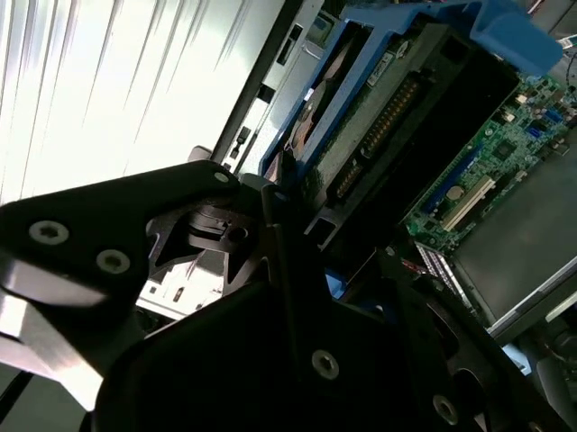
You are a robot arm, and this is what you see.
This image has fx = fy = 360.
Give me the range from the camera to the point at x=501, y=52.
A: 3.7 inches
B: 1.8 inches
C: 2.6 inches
A

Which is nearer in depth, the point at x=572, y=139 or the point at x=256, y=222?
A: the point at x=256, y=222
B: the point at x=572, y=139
A

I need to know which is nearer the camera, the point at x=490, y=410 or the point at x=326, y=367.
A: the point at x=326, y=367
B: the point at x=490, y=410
A

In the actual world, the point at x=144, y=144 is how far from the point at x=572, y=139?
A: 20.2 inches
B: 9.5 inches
A

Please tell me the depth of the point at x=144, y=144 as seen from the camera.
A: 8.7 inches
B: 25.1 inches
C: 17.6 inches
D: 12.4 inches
C

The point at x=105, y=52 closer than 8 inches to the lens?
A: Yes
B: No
B

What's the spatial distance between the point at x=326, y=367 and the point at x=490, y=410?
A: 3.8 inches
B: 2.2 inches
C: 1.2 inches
B

